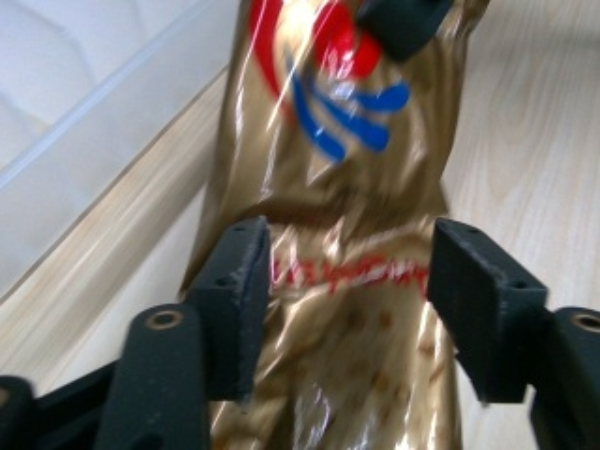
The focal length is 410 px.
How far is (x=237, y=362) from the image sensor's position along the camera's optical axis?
7.1 cm

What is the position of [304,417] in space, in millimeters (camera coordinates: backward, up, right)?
(-119, -57, 1)

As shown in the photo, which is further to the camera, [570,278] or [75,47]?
[75,47]

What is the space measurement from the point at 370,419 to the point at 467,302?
0.192ft

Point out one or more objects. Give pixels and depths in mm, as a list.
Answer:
- bag [340,188]: 138 mm

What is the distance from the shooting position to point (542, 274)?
0.561ft

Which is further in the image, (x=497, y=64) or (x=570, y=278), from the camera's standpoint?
(x=497, y=64)

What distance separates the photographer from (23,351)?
13.8 cm

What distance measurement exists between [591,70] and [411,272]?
21.1cm

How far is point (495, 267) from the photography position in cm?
7.4

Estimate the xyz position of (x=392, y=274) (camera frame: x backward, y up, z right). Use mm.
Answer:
(-125, -15, 29)

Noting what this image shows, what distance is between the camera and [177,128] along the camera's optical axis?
188 mm

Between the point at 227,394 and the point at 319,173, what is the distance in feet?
0.270

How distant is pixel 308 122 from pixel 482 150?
10.9 centimetres

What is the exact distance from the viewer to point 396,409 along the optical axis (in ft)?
0.395

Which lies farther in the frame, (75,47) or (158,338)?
(75,47)

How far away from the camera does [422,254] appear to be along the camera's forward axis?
13.0 cm

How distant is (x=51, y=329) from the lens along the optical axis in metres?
0.143
